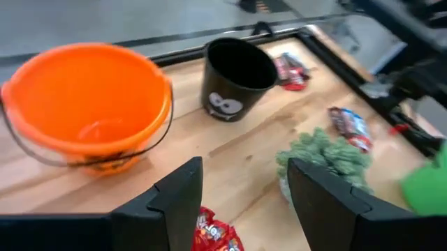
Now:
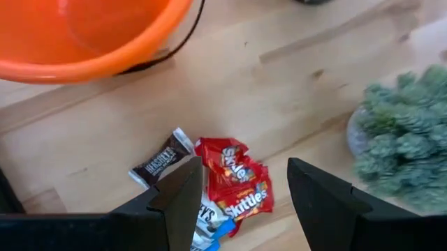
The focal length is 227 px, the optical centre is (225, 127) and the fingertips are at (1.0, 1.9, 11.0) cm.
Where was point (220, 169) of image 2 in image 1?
[196, 230]
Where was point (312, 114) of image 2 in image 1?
[253, 183]
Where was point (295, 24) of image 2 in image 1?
[224, 132]
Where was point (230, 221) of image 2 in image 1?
out of view
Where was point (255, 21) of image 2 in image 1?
[200, 134]
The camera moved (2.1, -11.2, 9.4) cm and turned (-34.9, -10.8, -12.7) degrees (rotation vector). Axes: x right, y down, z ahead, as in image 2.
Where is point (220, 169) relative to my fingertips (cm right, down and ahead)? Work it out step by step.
Same point in image 1: (196, 230)
Lens distortion: small
With the camera's turn undone = (196, 230) rotated by (34.9, 10.8, 12.7) degrees = (235, 82)
Shift in y = 82 - 169 = -87 px
Pixels from centre = 82 - 127 = -45 px
Depth = (focal length * move down - pixels from centre * move ahead) / shift = (227 * (-11.2) - (-45) * 9.4) / (-87) = (-2542.4 - (-423)) / (-87) = -2119.4 / (-87) = 24.4 cm
Right of the camera = (x - centre x) * depth / focal length = (220 - 225) * 24.4 / 227 = -0.5 cm
Down from the camera = (y - centre y) * depth / focal length = (169 - 127) * 24.4 / 227 = 4.5 cm
From the fingertips = (right, down, depth) - fingertips = (-0.5, 4.5, 24.4) - (1.0, 1.9, 11.0) = (-1.5, 2.6, 13.4) cm
Between the fingers? no
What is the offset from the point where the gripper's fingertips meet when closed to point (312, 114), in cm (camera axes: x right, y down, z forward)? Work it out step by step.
Same point in image 1: (253, 183)
Lens distortion: small
With the camera's turn undone = (253, 183) rotated by (34.9, 10.8, 12.7) degrees = (303, 51)
Shift in y = 51 - 114 = -63 px
Pixels from centre = 51 - 127 = -76 px
Depth = (focal length * move down - pixels from centre * move ahead) / shift = (227 * (-11.2) - (-76) * 9.4) / (-63) = (-2542.4 - (-714.4)) / (-63) = -1828 / (-63) = 29.0 cm
Right of the camera = (x - centre x) * depth / focal length = (312 - 225) * 29.0 / 227 = 11.1 cm
Down from the camera = (y - centre y) * depth / focal length = (114 - 127) * 29.0 / 227 = -1.7 cm
From the fingertips = (right, down, depth) - fingertips = (11.1, -1.7, 29.0) - (1.0, 1.9, 11.0) = (10.1, -3.6, 18.0) cm
Between the fingers? no
